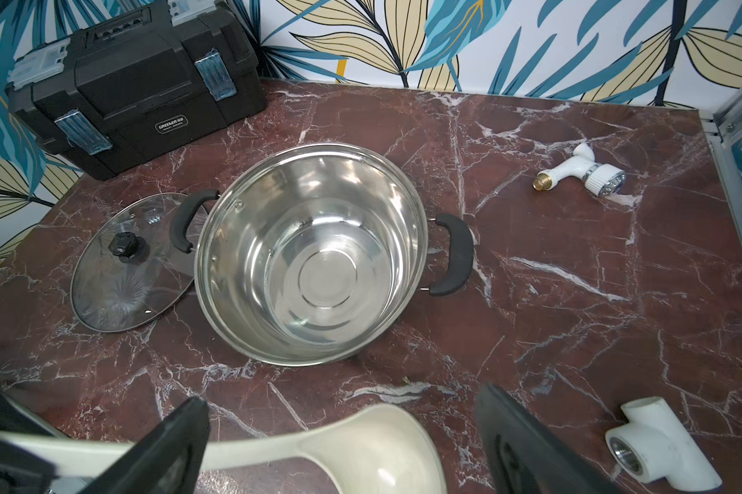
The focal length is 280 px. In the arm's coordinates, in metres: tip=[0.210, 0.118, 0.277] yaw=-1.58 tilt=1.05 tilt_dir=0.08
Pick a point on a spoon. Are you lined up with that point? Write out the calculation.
Spoon: pixel (374, 451)
Where the gripper would land if lowered vertically: (366, 417)
Error right in the picture ≈ 0.004 m
Error up in the picture ≈ -0.017 m
Picture right, in the arm's axes = (cos(yaw), sin(yaw)) = (cos(-1.58), sin(-1.58)) = (-0.009, -1.000)
Picture up, in the arm's axes = (-sin(yaw), cos(yaw)) = (1.000, -0.009)
Move = error right × picture right + error up × picture up = 0.004 × (-0.009, -1.000) + (-0.017) × (1.000, -0.009) = (-0.017, -0.004) m
New position = tip + move = (0.210, 0.118) + (-0.017, -0.004) = (0.193, 0.114) m
Distance to move = √((-0.017)² + (-0.004)²) = 0.017 m
Lined up (within 0.02 m)? 0.017 < 0.02, so yes
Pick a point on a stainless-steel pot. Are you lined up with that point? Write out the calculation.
Stainless-steel pot: pixel (310, 258)
Where the gripper would land if lowered vertically: (366, 417)
Error right in the picture ≈ -0.087 m
Error up in the picture ≈ 0.203 m
Picture right, in the arm's axes = (cos(yaw), sin(yaw)) = (cos(-1.58), sin(-1.58)) = (-0.009, -1.000)
Picture up, in the arm's axes = (-sin(yaw), cos(yaw)) = (1.000, -0.009)
Move = error right × picture right + error up × picture up = -0.087 × (-0.009, -1.000) + 0.203 × (1.000, -0.009) = (0.204, 0.085) m
New position = tip + move = (0.210, 0.118) + (0.204, 0.085) = (0.414, 0.203) m
Distance to move = √(0.204² + 0.085²) = 0.221 m
Lined up (within 0.02 m)? 0.221 ≥ 0.02, so no
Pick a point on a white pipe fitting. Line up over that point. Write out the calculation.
White pipe fitting: pixel (653, 447)
Where the gripper would land if lowered vertically: (366, 417)
Error right in the picture ≈ 0.243 m
Error up in the picture ≈ -0.016 m
Picture right, in the arm's axes = (cos(yaw), sin(yaw)) = (cos(-1.58), sin(-1.58)) = (-0.009, -1.000)
Picture up, in the arm's axes = (-sin(yaw), cos(yaw)) = (1.000, -0.009)
Move = error right × picture right + error up × picture up = 0.243 × (-0.009, -1.000) + (-0.016) × (1.000, -0.009) = (-0.018, -0.243) m
New position = tip + move = (0.210, 0.118) + (-0.018, -0.243) = (0.192, -0.125) m
Distance to move = √((-0.018)² + (-0.243)²) = 0.244 m
Lined up before moving (within 0.02 m)? 0.244 ≥ 0.02, so no
